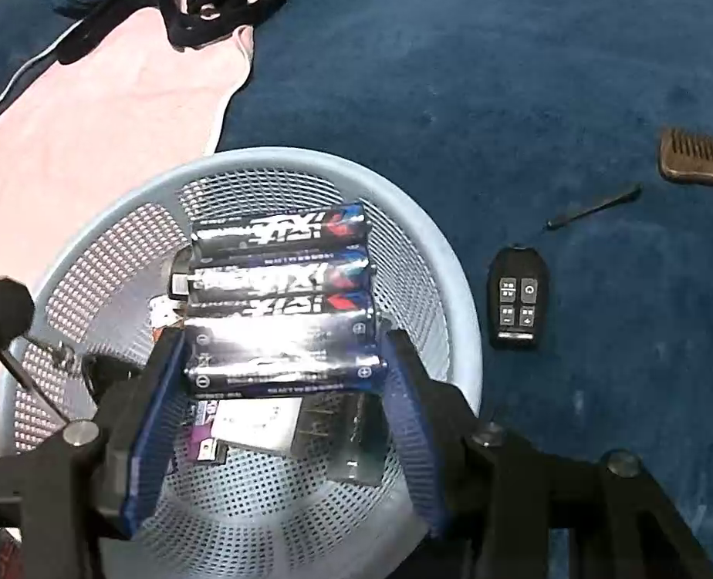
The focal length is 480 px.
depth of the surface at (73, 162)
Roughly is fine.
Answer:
427 mm.
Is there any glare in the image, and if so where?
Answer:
Yes, on the shiny battery wrapping
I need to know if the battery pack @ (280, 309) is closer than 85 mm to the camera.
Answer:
No.
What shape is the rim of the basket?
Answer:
Round
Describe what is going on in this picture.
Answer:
A gripper is holding a row of shrink-wrapped batteries above a round plastic basket with assorted small items in it. The basket sits on dark blue fabric, partly over a pink cloth. A black remote, a thin dark stick and part of a brown comb lie to the right.
